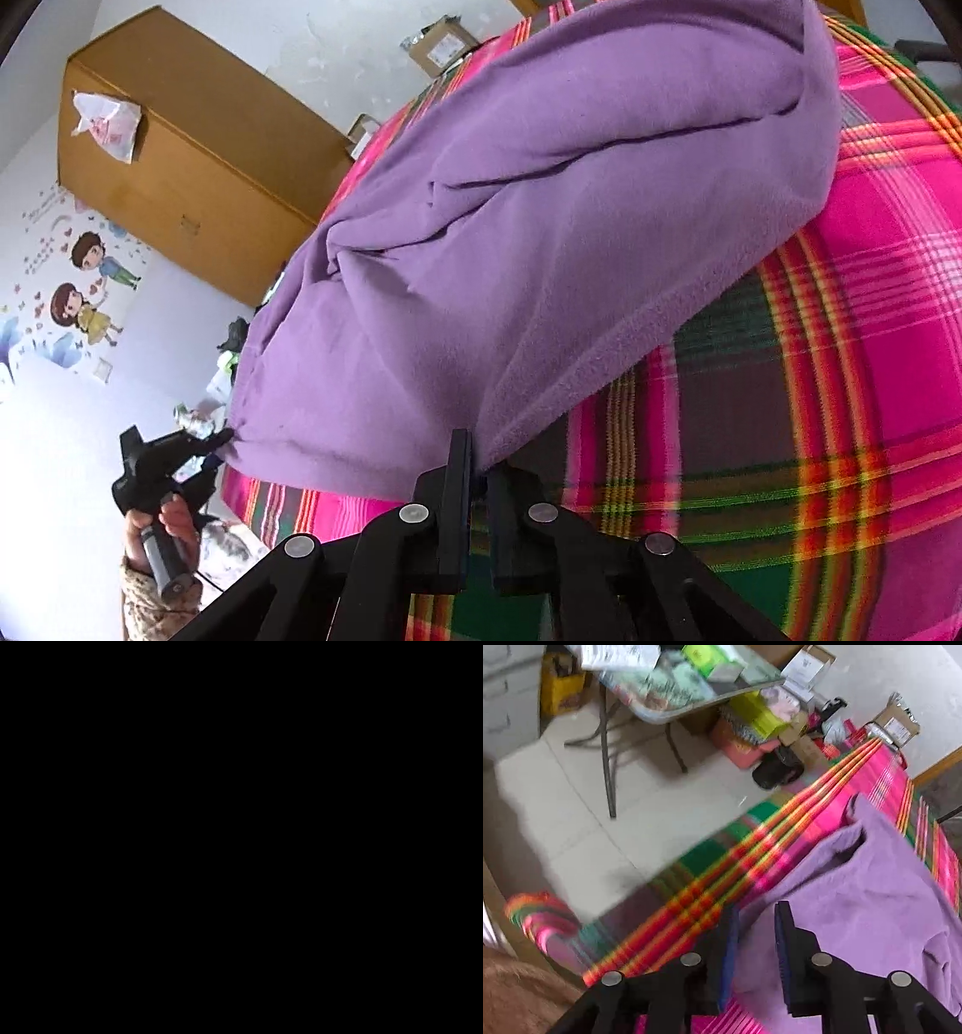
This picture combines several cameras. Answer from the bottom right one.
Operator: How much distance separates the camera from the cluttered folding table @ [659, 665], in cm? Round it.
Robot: 46
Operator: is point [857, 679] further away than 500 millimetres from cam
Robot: Yes
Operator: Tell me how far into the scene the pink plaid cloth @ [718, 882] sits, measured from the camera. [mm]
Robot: 179
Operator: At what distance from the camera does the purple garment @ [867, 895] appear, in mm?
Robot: 231
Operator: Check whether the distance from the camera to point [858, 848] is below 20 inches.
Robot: Yes
